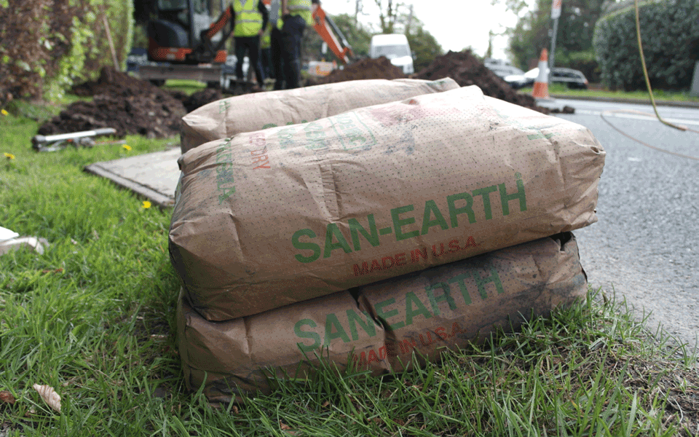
Camera distance of pixel column 25, row 258? Roughly is fine.
=> I'd say 1.5 metres.
Could you check if the concrete slab near column 144, row 174 is closer to the camera than 1 metre? (Y/N)
=> N
please estimate depth for pixel column 401, row 355
Roughly is fine.
=> 1.2 metres or so.
Quick one: depth of pixel column 571, row 293? Roughly is fine.
=> Estimated at 1.3 metres.
Depth of pixel column 262, row 364 from the viewer? Roughly is fine.
=> 1.2 metres, roughly.
